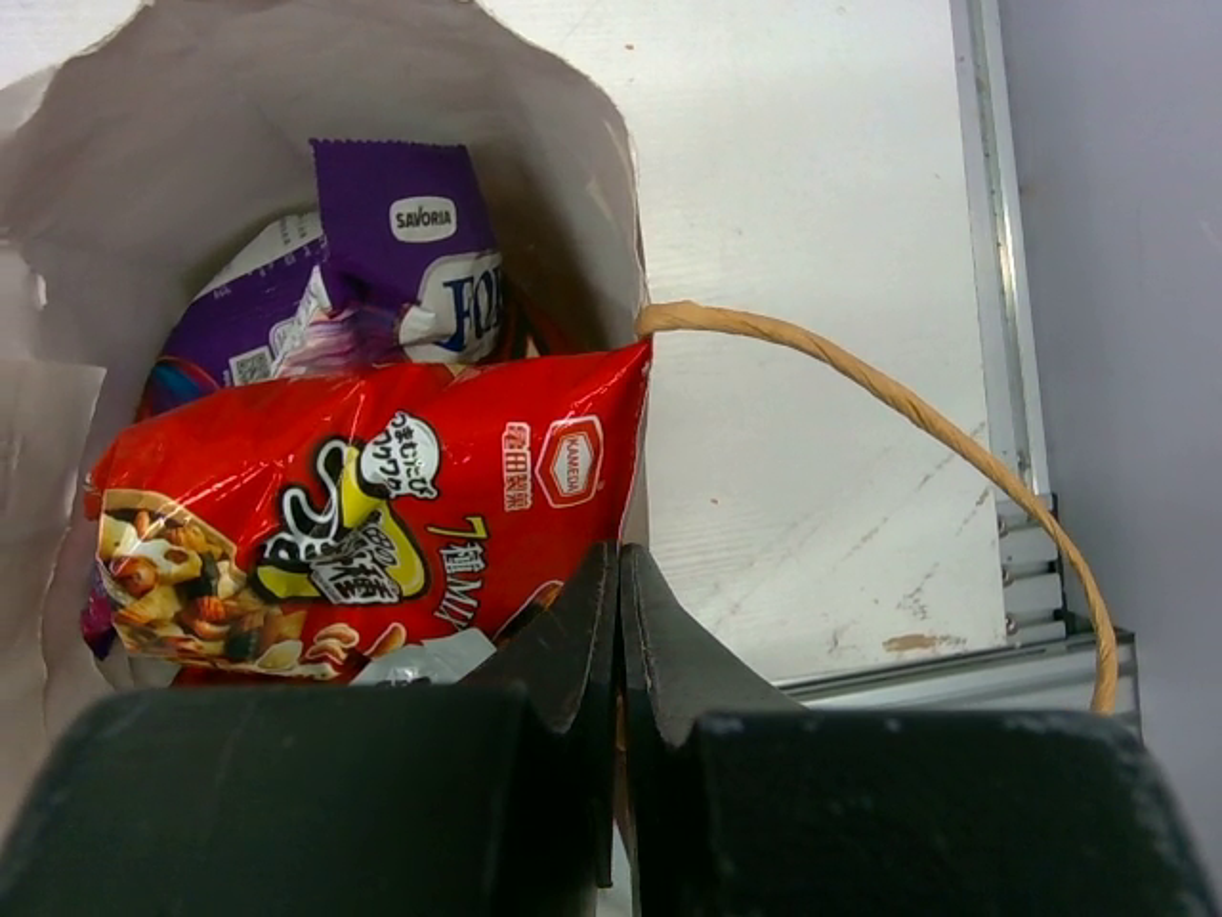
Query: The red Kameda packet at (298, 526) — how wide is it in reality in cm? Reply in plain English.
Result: Around 5.9 centimeters, I'd say.
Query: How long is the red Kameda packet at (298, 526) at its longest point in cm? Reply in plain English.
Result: Around 10.0 centimeters, longest side.
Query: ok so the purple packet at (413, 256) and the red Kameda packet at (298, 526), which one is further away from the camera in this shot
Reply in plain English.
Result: The purple packet is farther.
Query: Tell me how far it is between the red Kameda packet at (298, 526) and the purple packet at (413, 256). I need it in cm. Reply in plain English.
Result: Best guess: 6.5 centimeters.
